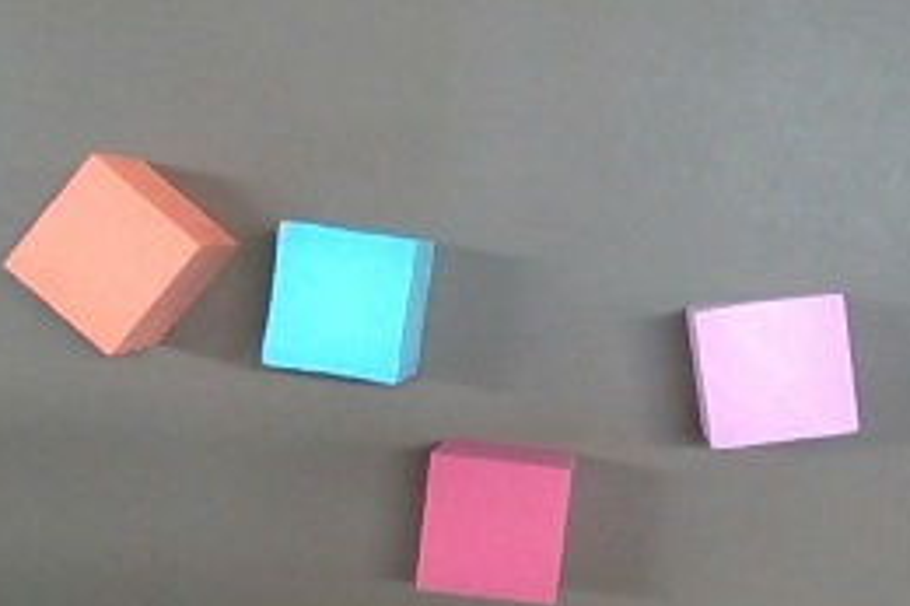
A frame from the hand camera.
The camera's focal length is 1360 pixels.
- Mirror the photo across its vertical centre line. From the sky blue block located at column 344, row 288, which way is the pink block located at column 495, row 527 now, left or right?
Options: left | right
- left
- Would choosing the orange block located at column 120, row 253 be an error if the request was for whichever of the orange block located at column 120, row 253 and the pink block located at column 495, row 527 is further right in the image?
Options: no | yes
- yes
- Held up as a printed transparency and seen from its printed side, which side of the orange block located at column 120, row 253 would the sky blue block located at column 344, row 288 be on, right or left?
Options: left | right
- right
